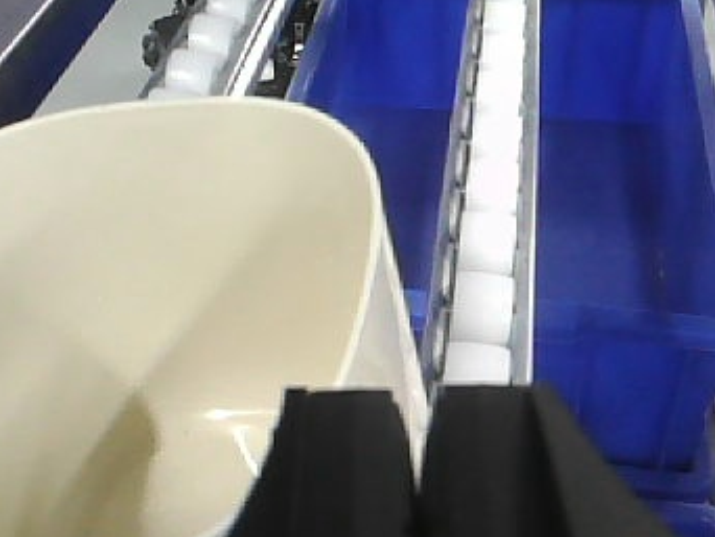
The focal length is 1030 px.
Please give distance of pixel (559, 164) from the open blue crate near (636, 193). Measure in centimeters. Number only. 8.9
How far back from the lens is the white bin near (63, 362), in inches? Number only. 11.9
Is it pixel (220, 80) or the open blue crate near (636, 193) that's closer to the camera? pixel (220, 80)
